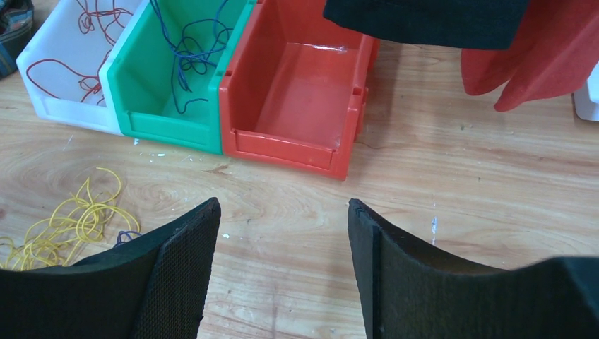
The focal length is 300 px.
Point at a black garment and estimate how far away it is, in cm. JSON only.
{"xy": [463, 24], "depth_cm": 12.7}
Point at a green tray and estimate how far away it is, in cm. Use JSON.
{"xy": [150, 119], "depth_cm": 30.3}
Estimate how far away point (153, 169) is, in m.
0.334
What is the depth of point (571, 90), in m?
0.189
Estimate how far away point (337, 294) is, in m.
0.257
